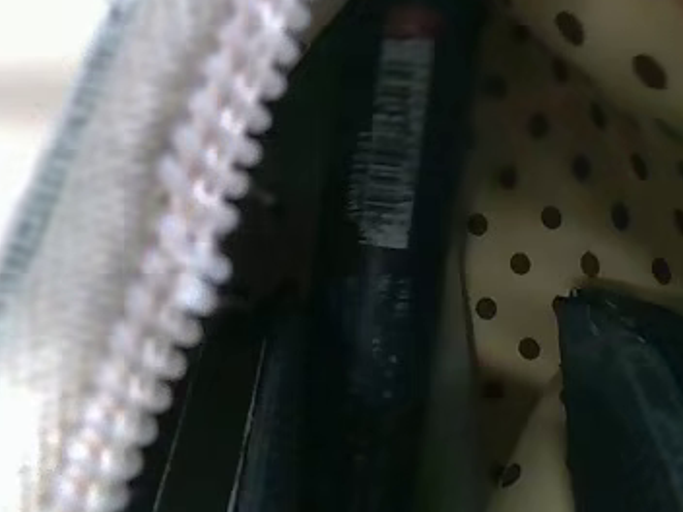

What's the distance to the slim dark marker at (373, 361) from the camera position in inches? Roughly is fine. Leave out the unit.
4
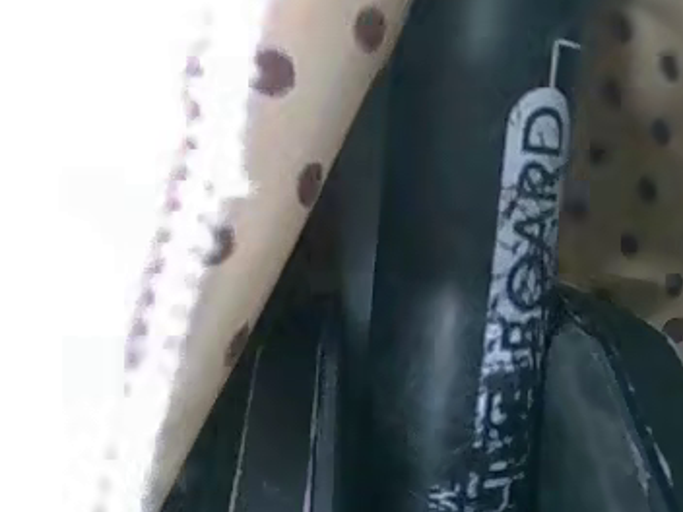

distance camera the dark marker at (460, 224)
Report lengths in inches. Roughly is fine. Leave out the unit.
3
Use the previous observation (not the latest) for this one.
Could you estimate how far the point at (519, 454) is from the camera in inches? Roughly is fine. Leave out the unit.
4
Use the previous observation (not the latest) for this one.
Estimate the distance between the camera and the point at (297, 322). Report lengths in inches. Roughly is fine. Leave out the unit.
3
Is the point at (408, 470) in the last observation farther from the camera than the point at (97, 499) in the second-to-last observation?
yep
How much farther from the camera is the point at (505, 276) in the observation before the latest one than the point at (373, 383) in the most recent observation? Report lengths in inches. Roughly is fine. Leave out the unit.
1
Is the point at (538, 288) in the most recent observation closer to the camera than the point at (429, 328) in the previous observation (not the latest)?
yep
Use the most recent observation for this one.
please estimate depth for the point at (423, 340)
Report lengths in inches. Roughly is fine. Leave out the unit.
3
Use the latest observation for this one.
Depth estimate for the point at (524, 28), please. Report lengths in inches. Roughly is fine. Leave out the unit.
3
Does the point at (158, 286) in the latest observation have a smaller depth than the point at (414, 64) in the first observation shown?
yep
